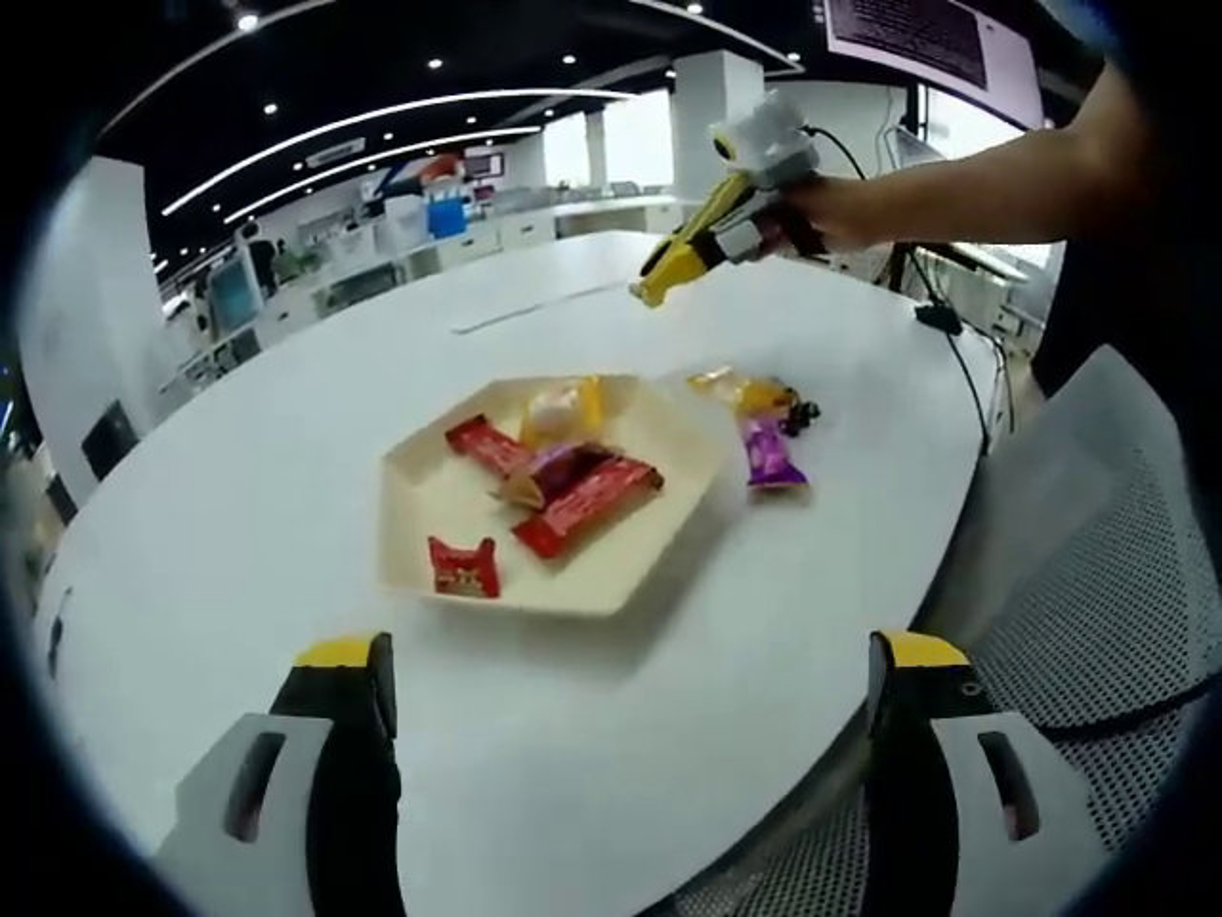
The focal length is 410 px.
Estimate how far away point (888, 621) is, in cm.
16.2
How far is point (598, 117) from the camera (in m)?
4.378
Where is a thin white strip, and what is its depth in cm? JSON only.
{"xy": [506, 132], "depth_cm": 488.0}
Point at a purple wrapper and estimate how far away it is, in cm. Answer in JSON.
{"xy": [770, 463], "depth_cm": 24.3}
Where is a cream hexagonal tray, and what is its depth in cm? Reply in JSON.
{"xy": [434, 491], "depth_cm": 24.9}
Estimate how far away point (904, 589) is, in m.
0.175
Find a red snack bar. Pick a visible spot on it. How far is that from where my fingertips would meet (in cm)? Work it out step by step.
Where the fingertips would meet: pixel (618, 620), depth ≈ 12.4 cm
Red snack bar: pixel (621, 476), depth ≈ 23.2 cm
Ahead = object depth − fingertip depth = 23.2 − 12.4 = 10.8 cm
Right of the fingertips ≈ 0.0 cm
Down from the fingertips ≈ -4.3 cm
Distance = √(ahead² + right² + down²) = √(10.8² + 0.0² + (-4.3)²) = 11.6 cm
